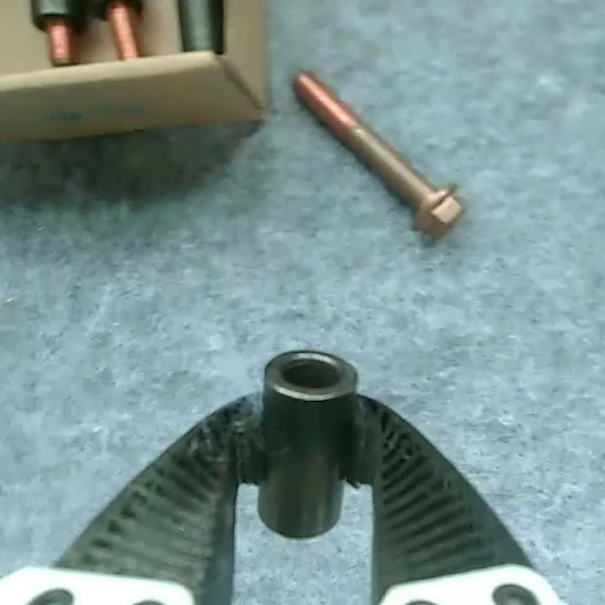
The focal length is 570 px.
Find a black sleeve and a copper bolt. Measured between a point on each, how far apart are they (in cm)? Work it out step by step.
Black sleeve: at (303, 485), depth ≈ 11.2 cm
Copper bolt: at (376, 151), depth ≈ 19.0 cm
Offset in the image plane ≈ 8.9 cm
Depth offset = 19.0 − 11.2 = 7.8 cm
Distance = √(offset in the image plane² + depth offset²) = √(8.9² + 7.8²) = 11.8 cm
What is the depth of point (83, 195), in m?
0.216
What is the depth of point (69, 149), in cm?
21.7
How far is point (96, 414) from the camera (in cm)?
21.9
